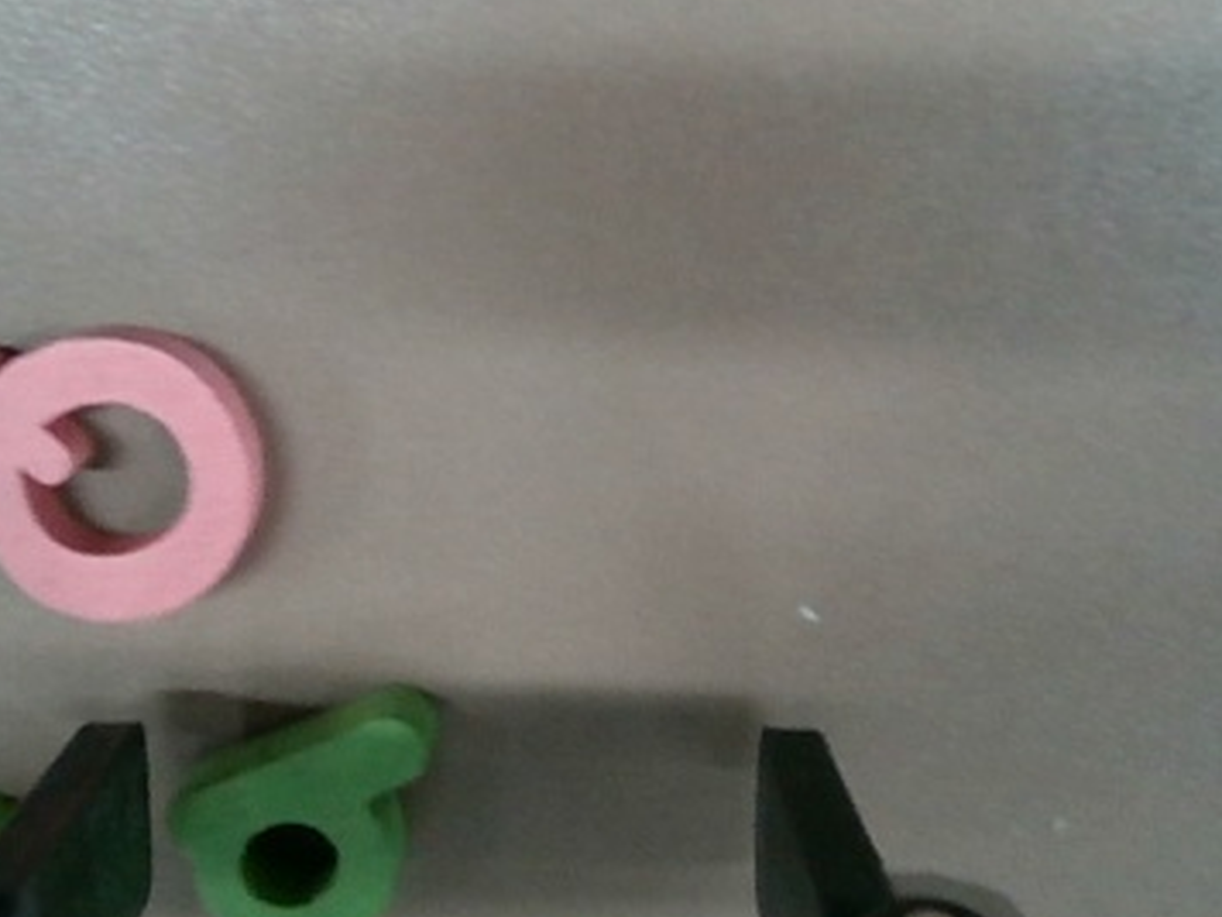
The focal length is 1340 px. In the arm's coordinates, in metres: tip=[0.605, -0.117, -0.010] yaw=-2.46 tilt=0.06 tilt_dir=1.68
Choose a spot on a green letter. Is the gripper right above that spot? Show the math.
Green letter: at (303, 822)
Spot straight below the gripper: (449, 826)
Error right in the picture ~ -0.016 m
Error up in the picture ~ 0.005 m
Picture right, in the arm's axes = (cos(yaw), sin(yaw)) = (cos(-2.46), sin(-2.46)) = (-0.777, -0.630)
Picture up, in the arm's axes = (-sin(yaw), cos(yaw)) = (0.630, -0.777)
Move = error right * picture right + error up * picture up = -0.016 * (-0.777, -0.630) + 0.005 * (0.630, -0.777) = (0.016, 0.006) m
Goal = tip + move = (0.605, -0.117) + (0.016, 0.006) = (0.621, -0.111) m
Distance to move = sqrt(0.016**2 + 0.006**2) = 0.017 m
Lined up (within 0.02 m)? 0.017 < 0.02, so yes
